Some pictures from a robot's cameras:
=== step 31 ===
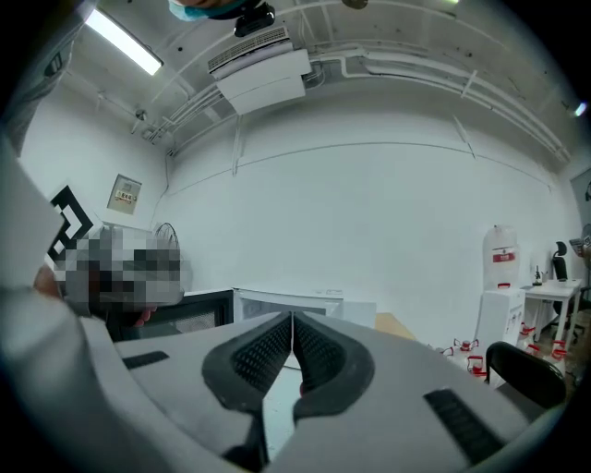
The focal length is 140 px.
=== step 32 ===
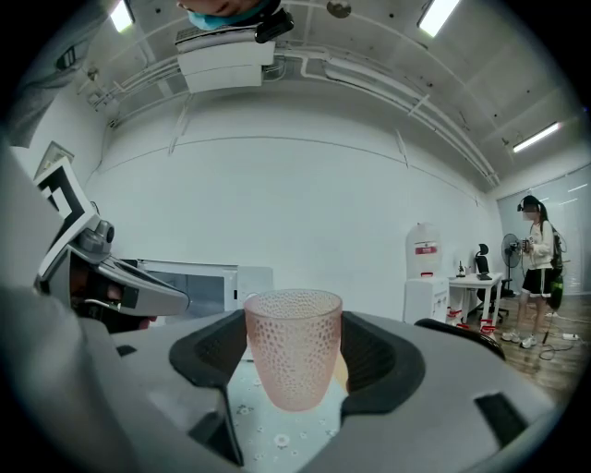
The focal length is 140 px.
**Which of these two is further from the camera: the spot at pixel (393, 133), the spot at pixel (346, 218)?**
the spot at pixel (393, 133)

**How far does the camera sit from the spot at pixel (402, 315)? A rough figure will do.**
99 cm

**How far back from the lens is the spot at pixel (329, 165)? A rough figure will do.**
111 cm

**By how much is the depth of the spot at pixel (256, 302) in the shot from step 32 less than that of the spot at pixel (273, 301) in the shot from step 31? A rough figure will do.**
27 cm

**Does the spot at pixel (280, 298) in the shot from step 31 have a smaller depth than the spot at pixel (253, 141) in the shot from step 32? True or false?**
true

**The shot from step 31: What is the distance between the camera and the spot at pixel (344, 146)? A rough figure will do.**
105 cm

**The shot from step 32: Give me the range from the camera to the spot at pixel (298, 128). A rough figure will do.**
115 cm

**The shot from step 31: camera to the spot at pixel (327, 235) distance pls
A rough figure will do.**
98 cm

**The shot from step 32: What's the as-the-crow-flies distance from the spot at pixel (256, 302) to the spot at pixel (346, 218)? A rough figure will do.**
107 cm

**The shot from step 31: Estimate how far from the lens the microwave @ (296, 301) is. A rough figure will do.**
36 cm

